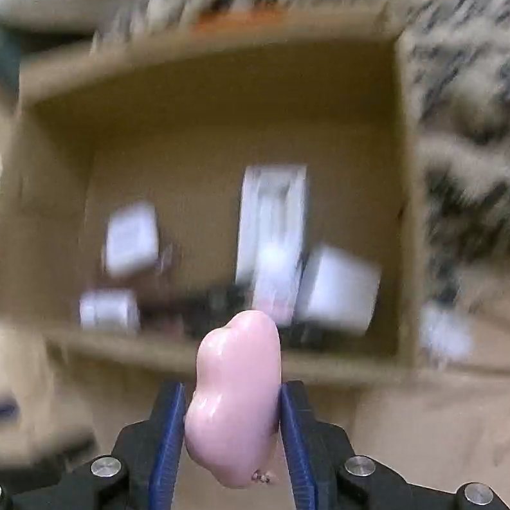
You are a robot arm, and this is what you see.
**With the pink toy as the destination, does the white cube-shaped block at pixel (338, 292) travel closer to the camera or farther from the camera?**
Closer.

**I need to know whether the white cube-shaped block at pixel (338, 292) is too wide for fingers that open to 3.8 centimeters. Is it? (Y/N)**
Y.

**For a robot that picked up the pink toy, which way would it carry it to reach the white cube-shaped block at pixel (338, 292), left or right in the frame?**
Right.

